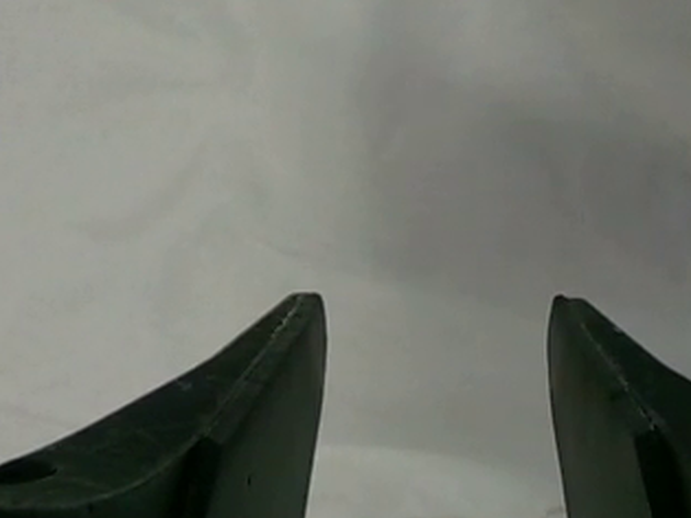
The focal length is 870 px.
Q: Pick the nearer of the spot at pixel [689, 88] and the spot at pixel [345, 433].
A: the spot at pixel [689, 88]
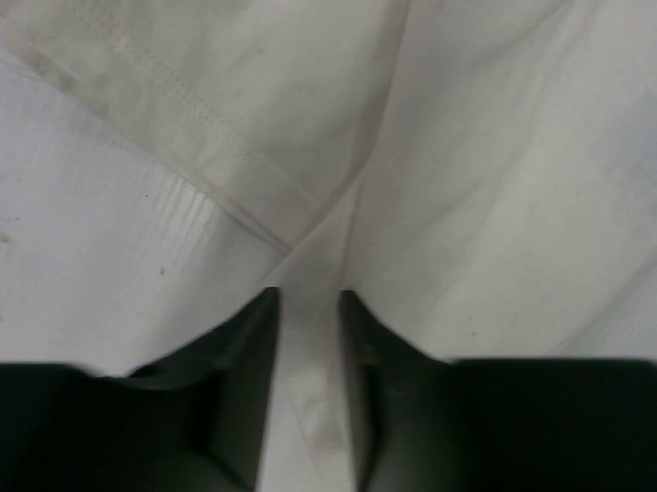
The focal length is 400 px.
Q: Pick the nearer of the spot at pixel [435, 65] and the spot at pixel [592, 403].
A: the spot at pixel [592, 403]
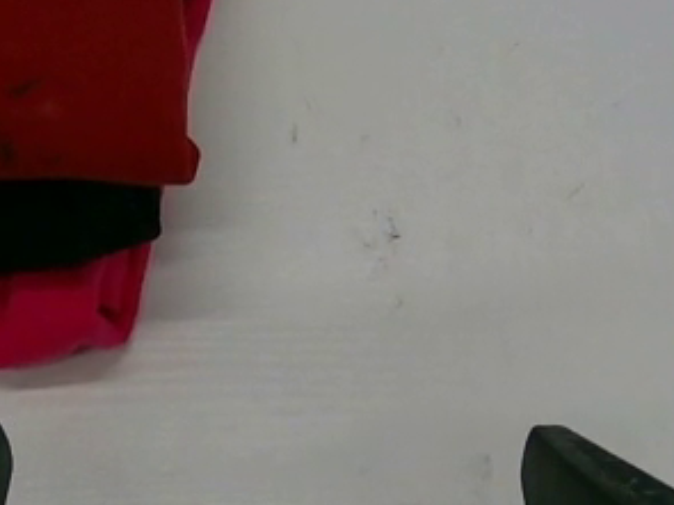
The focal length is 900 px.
Q: Pick the nearer of the spot at pixel [615, 58] and the spot at pixel [570, 455].
A: the spot at pixel [570, 455]
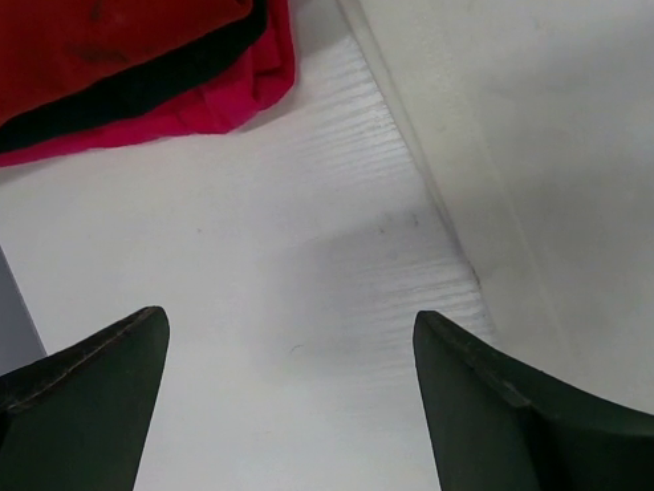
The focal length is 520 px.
Q: Pick the nearer of the spot at pixel [118, 299] and the spot at pixel [338, 48].
A: the spot at pixel [338, 48]
